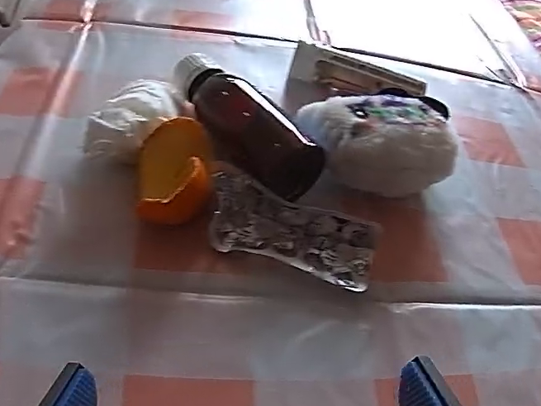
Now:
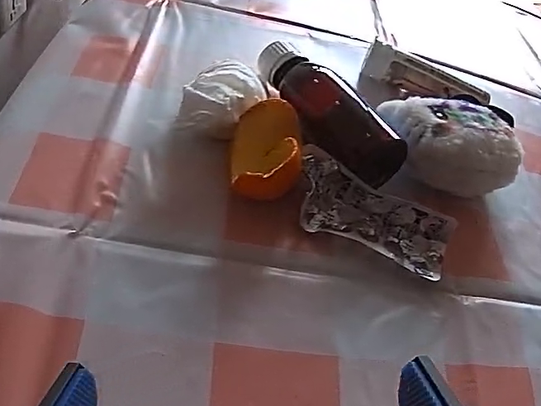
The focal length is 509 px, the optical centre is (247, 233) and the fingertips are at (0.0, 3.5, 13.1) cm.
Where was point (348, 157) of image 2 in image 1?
[261, 170]
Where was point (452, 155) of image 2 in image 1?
[373, 156]
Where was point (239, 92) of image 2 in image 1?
[142, 115]
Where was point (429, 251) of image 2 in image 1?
[355, 260]
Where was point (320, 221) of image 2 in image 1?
[235, 239]
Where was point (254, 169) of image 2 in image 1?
[154, 195]
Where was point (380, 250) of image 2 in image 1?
[297, 265]
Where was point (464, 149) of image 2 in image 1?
[386, 147]
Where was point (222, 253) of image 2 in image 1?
[133, 282]
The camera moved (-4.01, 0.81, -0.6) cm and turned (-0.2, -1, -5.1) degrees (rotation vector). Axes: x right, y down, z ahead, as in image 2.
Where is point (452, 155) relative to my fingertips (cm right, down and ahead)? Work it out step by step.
Match in image 1: (373, 156)
Lens distortion: too large to triangulate
Estimated depth ≈ 27.2 cm
Right of the camera ≈ 11.7 cm
Down from the camera ≈ -4.4 cm
From the fingertips = (right, down, depth) - fingertips = (11.7, -4.4, 27.2) - (0.0, 3.5, 13.1) = (11.7, -7.9, 14.1) cm
Between the fingers? no
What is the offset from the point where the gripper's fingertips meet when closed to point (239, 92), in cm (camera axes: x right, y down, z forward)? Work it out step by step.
Match in image 1: (142, 115)
Lens distortion: small
With the camera's turn undone = (142, 115) rotated by (0.2, 1, 5.1) degrees = (162, 105)
Parallax in x = 162 - 239 = -77 px
Pixels from centre = 162 - 247 = -85 px
Depth = (focal length * move right - pixels from centre * move ahead) / parallax = (509 * (-4.01) - (-85) * (-0.6)) / (-77) = (-2041.09 - 51) / (-77) = -2092.09 / (-77) = 27.2 cm
Right of the camera ≈ -0.4 cm
Down from the camera ≈ -7.7 cm
From the fingertips = (right, down, depth) - fingertips = (-0.4, -7.7, 27.2) - (0.0, 3.5, 13.1) = (-0.4, -11.2, 14.1) cm
Between the fingers? no
